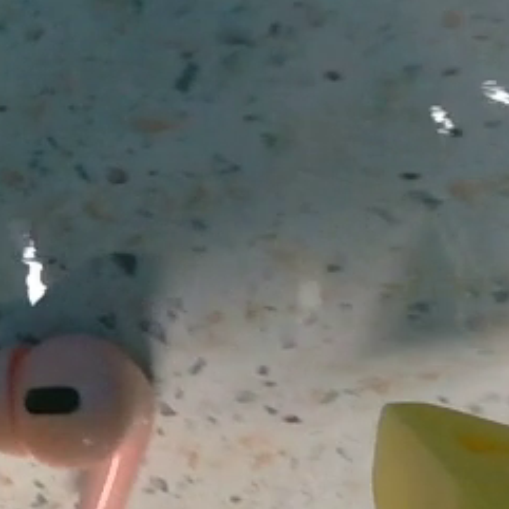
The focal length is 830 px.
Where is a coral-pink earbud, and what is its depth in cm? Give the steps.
Position in the image: (68, 402)
Endpoints: (36, 460), (132, 362)
Apparent span = √((132 - 36)² + (460 - 362)²) = 137 px
Actual span ≈ 1.6 cm
Depth = focal length × actual span / apparent span = 830 × 1.6 / 137 = 9.7 cm
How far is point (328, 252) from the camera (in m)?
0.099
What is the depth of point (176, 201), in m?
0.096
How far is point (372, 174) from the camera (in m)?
0.096
